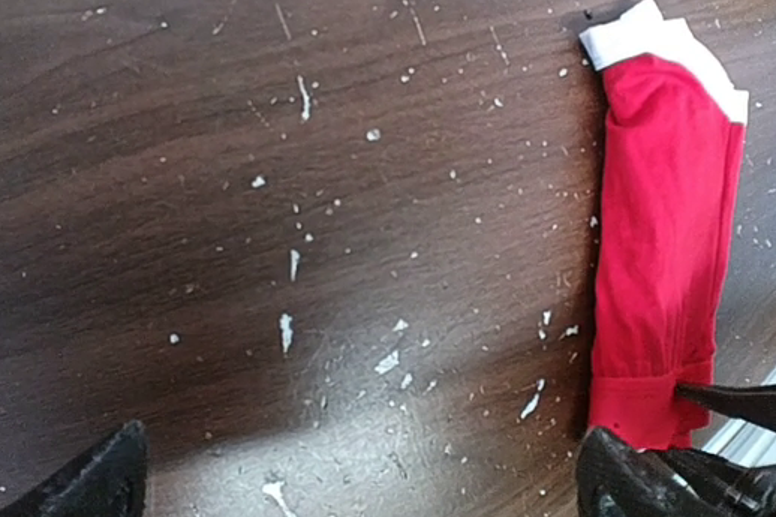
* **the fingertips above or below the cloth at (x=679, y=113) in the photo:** below
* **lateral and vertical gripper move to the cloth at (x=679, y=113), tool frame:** right 14.8 cm; up 4.0 cm
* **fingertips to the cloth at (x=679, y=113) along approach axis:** 14.1 cm
